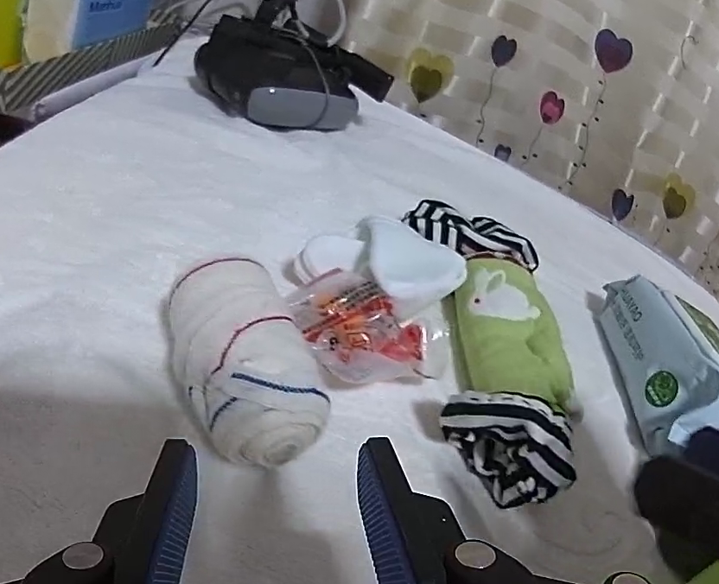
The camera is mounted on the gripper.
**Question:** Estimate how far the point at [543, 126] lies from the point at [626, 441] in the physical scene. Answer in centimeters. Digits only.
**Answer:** 57.4

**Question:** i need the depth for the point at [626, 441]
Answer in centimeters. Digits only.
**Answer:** 29.1

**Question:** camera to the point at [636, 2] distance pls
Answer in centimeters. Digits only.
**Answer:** 62.4

